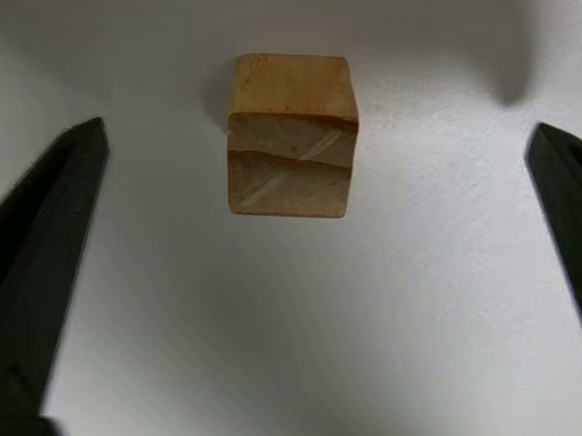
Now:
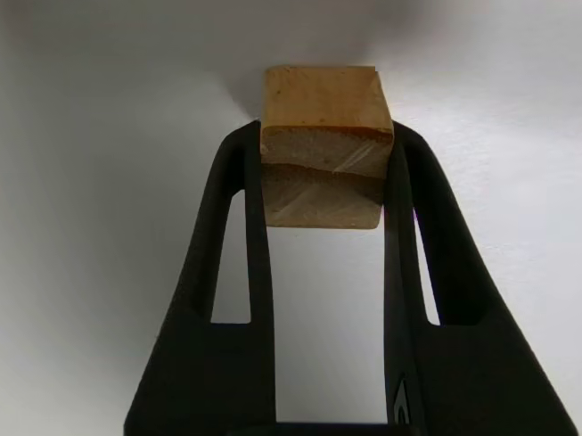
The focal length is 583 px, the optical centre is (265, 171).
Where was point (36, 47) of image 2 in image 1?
[75, 17]
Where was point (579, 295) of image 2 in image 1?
out of view
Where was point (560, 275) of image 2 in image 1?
out of view
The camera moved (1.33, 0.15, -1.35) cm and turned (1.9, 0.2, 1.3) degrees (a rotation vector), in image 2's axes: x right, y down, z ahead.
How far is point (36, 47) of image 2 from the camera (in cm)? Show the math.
In image 1: (75, 17)
Lens distortion: small
Corrected for the turn = (75, 17) rotated by (-1.9, -0.2, -1.3) degrees = (71, 42)
Parallax in x = 71 - 36 = 35 px
Pixels from centre = 71 - 265 = -194 px
Depth = (focal length * move right - pixels from centre * move ahead) / parallax = (583 * 1.33 - (-194) * (-1.35)) / 35 = (775.39 - 261.9) / 35 = 513.49 / 35 = 14.7 cm
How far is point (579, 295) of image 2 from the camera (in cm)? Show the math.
In image 1: out of view, so can't triangulate
Depth by eye ~ 19.4 cm
